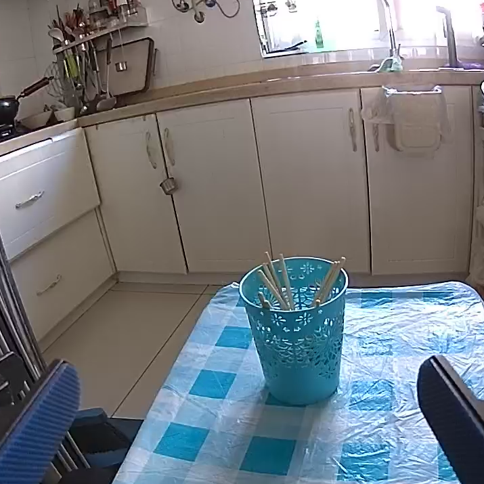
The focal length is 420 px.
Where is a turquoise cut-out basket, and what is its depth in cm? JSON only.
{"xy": [295, 336], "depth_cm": 45.3}
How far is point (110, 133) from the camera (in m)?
1.529
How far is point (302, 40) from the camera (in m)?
1.730
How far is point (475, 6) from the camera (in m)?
1.399
